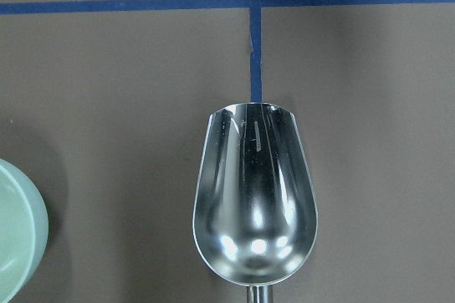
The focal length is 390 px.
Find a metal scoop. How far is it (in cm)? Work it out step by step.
Location: (255, 217)
Opposite edges: (193, 223), (316, 223)
Apparent size = 316 - 193 = 123 px
Real size ~ 10.0 cm
Distance = focal length * real size / apparent size = 390 * 10.0 / 123 = 31.7 cm
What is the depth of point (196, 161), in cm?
34.1
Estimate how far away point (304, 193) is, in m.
0.317
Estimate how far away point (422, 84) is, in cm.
33.7
